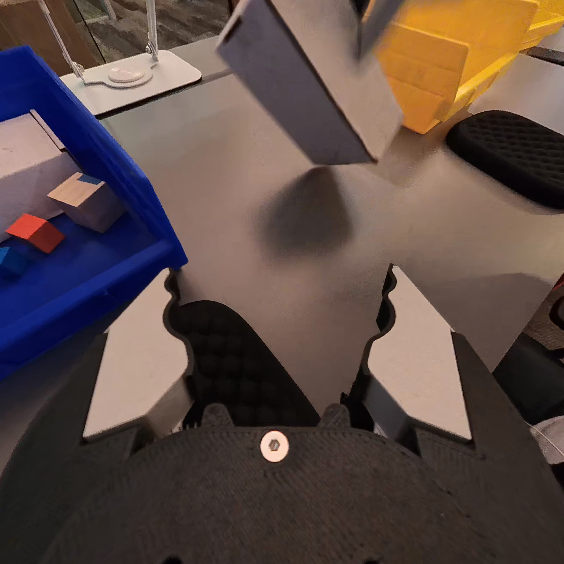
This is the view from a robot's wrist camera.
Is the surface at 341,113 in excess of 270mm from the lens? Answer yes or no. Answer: no
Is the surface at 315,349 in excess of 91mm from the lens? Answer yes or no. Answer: yes
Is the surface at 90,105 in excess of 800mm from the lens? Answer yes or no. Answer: no
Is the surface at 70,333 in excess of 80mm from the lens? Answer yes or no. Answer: yes
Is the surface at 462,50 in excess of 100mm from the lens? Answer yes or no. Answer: yes
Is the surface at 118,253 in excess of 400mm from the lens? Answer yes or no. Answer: no
